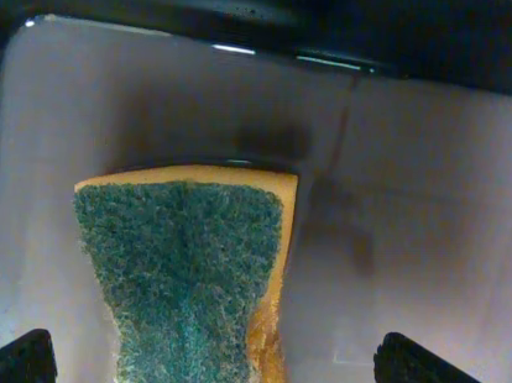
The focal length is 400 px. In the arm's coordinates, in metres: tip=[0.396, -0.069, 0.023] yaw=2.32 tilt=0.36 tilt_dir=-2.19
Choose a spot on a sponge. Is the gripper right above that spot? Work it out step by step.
Sponge: at (186, 226)
Where the gripper would land: (212, 353)
Offset right in the image ≈ -0.007 m
Offset up in the image ≈ 0.029 m
Image right, in the arm's axes = (cos(yaw), sin(yaw)) = (cos(2.32), sin(2.32)) = (-0.681, 0.732)
Image up, in the arm's axes = (-sin(yaw), cos(yaw)) = (-0.732, -0.681)
Move = offset right × image right + offset up × image up = -0.007 × (-0.681, 0.732) + 0.029 × (-0.732, -0.681) = (-0.016, -0.025) m
Target = tip + move = (0.396, -0.069) + (-0.016, -0.025) = (0.380, -0.094) m
Length of the move = √((-0.016)² + (-0.025)²) = 0.030 m
Lined up (within 0.02 m)? 0.030 ≥ 0.02, so no
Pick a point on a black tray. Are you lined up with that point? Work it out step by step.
Black tray: at (480, 38)
Where the gripper would land: (212, 353)
Offset right in the image ≈ 0.059 m
Offset up in the image ≈ 0.072 m
Image right, in the arm's axes = (cos(yaw), sin(yaw)) = (cos(2.32), sin(2.32)) = (-0.681, 0.732)
Image up, in the arm's axes = (-sin(yaw), cos(yaw)) = (-0.732, -0.681)
Move = offset right × image right + offset up × image up = 0.059 × (-0.681, 0.732) + 0.072 × (-0.732, -0.681) = (-0.093, -0.006) m
Target = tip + move = (0.396, -0.069) + (-0.093, -0.006) = (0.303, -0.075) m
Length of the move = √((-0.093)² + (-0.006)²) = 0.093 m
Lined up (within 0.02 m)? 0.093 ≥ 0.02, so no
